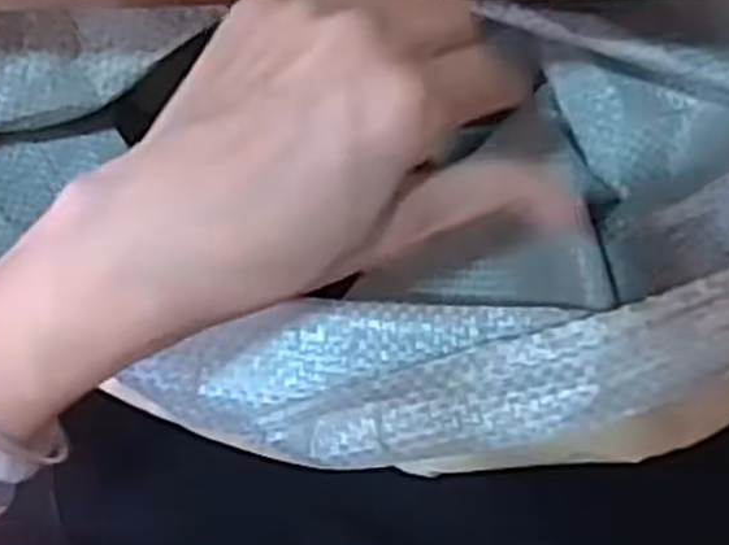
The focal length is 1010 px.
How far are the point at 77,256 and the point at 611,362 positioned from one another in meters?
0.178

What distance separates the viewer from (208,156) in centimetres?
24.2

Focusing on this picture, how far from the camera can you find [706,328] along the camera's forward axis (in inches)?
13.43

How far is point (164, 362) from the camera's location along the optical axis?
0.394 meters

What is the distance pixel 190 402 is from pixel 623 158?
0.219 metres

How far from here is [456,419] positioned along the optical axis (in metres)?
0.349

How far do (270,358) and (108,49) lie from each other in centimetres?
15.1

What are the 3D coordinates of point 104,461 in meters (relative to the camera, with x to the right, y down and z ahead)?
(-0.111, 0.080, 0.427)

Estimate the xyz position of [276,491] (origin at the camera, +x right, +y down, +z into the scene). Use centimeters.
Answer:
(-3.9, 9.1, 43.4)

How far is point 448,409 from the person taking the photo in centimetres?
34.9

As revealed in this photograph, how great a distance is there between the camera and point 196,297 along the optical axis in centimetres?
24.7

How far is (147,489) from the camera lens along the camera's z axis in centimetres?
43.0

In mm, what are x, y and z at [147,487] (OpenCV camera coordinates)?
(-93, 91, 431)

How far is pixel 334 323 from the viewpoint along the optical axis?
0.387 m

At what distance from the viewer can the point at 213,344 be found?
39.3 centimetres
